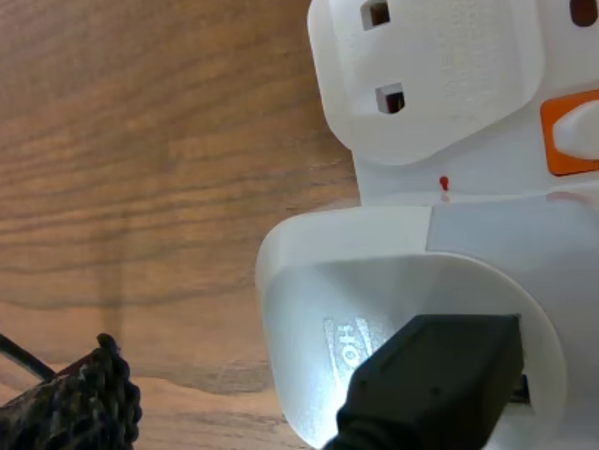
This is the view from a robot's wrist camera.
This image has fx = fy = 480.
So how far away from us is the plug at (424, 25) in this picture?
A: 13.4 inches B: 3.8 inches C: 7.2 inches
B
Compute the x-y correction (gripper frame, no approach) needed to point the gripper at the plug at (424, 25).
A: right: 0.6 inches, up: 2.5 inches B: right: 0.6 inches, down: 2.5 inches
A
